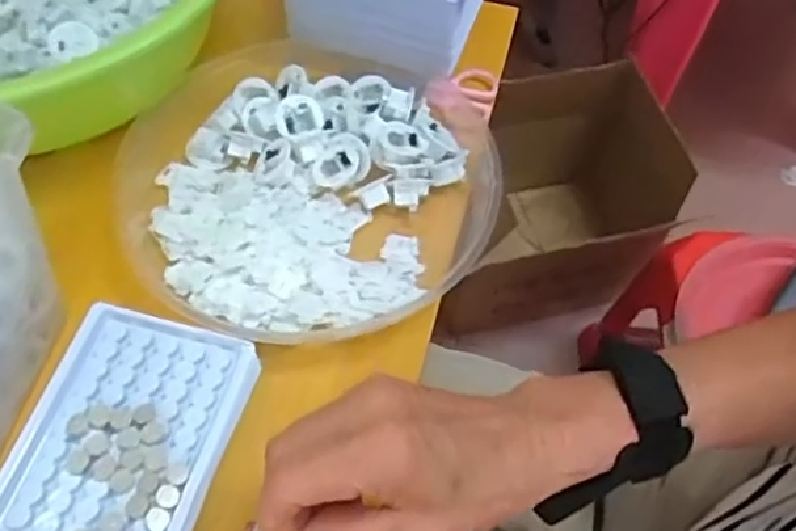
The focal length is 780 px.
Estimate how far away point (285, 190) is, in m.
0.493
